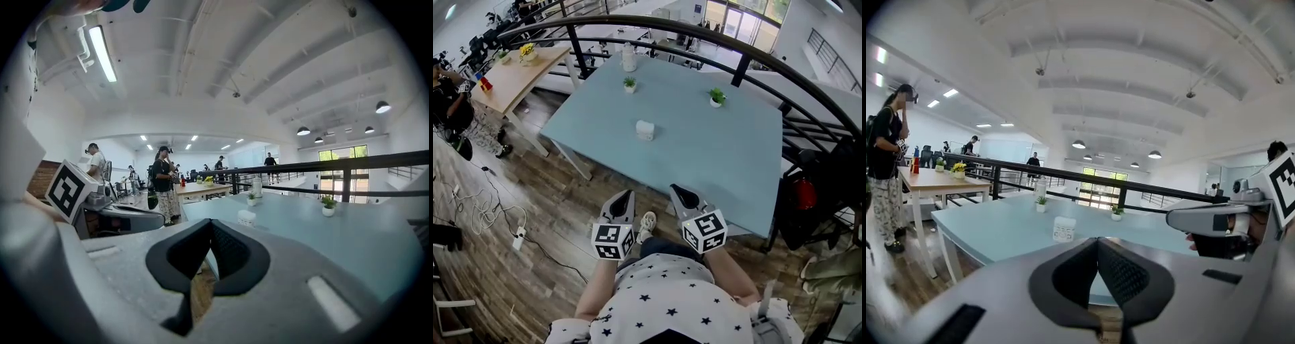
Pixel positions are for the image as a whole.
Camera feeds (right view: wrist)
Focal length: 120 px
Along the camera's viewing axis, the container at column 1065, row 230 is 366 mm out.
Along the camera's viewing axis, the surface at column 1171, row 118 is 3651 mm out.
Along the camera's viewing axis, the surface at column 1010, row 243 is 311 mm out.
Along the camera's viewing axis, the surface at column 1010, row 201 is 716 mm out.
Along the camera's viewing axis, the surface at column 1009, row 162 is 1245 mm out.
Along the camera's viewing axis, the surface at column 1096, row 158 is 7243 mm out.
